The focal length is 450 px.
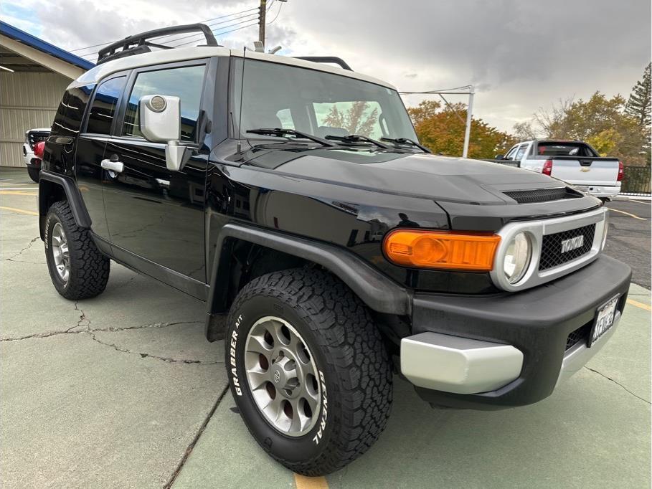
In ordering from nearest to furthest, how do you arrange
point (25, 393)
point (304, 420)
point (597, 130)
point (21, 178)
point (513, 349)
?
1. point (513, 349)
2. point (304, 420)
3. point (25, 393)
4. point (21, 178)
5. point (597, 130)

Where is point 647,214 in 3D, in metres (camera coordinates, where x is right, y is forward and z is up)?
(8.90, 12.39, 0.85)

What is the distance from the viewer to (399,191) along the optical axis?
1.74 meters

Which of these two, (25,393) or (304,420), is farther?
(25,393)

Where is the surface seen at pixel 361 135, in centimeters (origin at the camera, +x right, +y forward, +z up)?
(22, 274, 67)

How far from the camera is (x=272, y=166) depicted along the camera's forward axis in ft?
6.84

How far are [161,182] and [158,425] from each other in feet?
4.45

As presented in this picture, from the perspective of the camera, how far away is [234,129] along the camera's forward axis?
7.88 ft

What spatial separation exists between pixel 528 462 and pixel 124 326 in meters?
2.95

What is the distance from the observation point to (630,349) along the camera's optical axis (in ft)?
11.3

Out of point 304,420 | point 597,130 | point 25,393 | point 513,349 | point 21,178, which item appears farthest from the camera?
point 597,130

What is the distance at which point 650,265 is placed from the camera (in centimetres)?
623

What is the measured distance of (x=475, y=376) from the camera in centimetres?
153

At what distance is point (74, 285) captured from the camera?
382 centimetres

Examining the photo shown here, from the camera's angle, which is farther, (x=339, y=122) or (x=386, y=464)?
(x=339, y=122)

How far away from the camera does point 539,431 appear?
7.85 ft

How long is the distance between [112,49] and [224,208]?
300 cm

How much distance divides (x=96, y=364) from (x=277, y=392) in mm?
1486

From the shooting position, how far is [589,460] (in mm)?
2171

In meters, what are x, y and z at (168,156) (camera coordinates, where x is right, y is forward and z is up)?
(-0.84, 2.37, 0.47)

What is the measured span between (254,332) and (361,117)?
1.60 metres

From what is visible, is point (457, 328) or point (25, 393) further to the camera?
point (25, 393)

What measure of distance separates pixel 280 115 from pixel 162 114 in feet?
2.18
